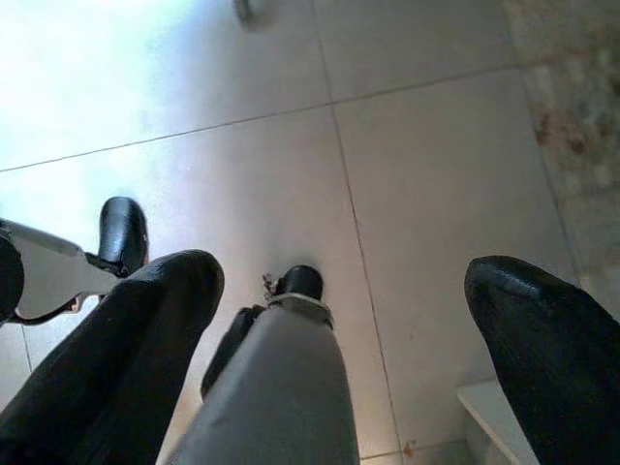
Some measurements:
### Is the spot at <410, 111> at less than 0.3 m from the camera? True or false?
False

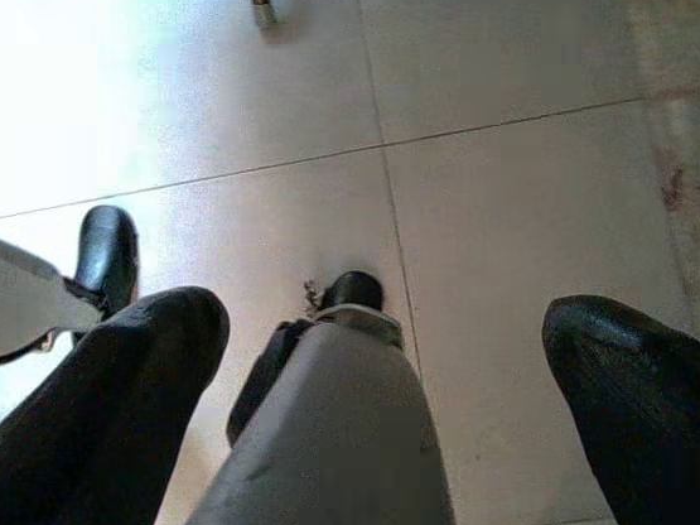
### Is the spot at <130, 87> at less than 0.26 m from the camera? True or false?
False

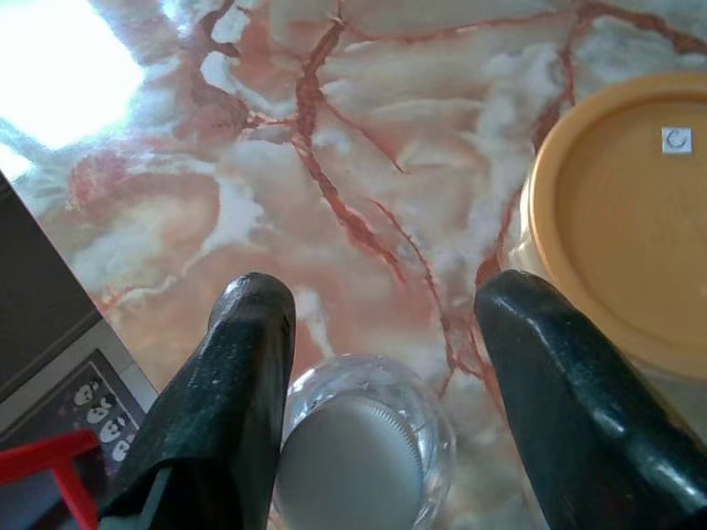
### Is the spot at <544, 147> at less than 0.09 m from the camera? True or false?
False

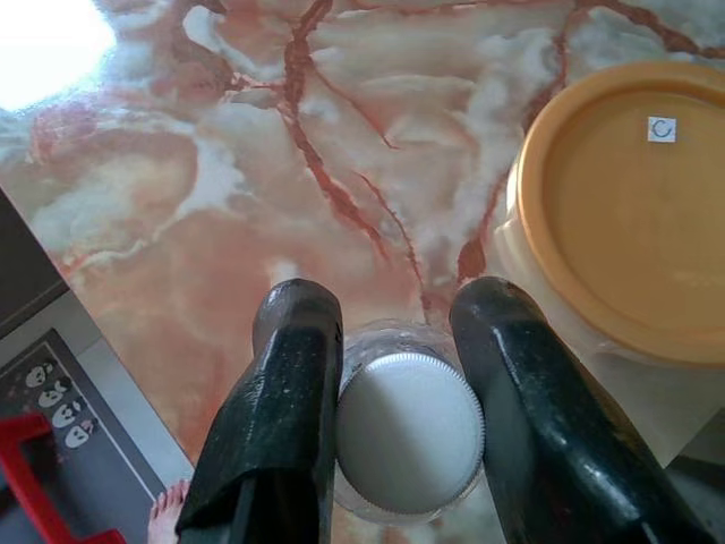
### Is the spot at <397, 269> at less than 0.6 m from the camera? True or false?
True

